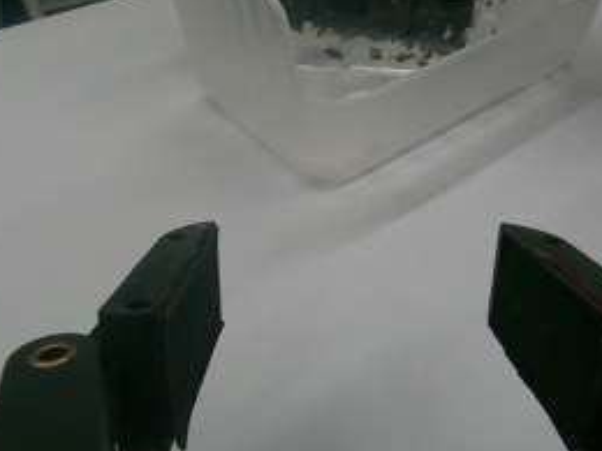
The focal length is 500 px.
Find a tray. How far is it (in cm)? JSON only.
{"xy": [281, 82], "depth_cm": 22.1}
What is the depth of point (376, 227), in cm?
22.9
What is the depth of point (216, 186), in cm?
25.0
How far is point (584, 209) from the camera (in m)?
0.23
